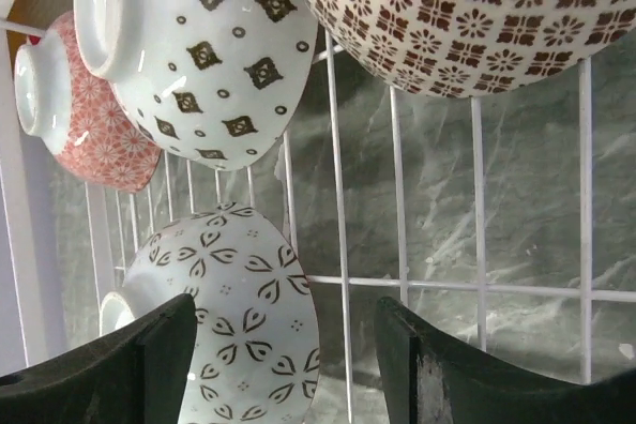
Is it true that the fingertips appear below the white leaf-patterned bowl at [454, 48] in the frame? Yes.
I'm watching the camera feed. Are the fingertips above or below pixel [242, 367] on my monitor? The fingertips appear above pixel [242, 367] in the camera image.
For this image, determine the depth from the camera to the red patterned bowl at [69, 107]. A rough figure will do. From where the picture was taken, the red patterned bowl at [69, 107] is about 0.22 meters away.
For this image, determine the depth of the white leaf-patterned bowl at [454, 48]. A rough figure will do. From where the picture was taken, the white leaf-patterned bowl at [454, 48] is about 0.09 meters away.
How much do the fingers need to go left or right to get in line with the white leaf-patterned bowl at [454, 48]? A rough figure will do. Relative to the jaws, the side-to-side position of the white leaf-patterned bowl at [454, 48] is 0.04 meters right.
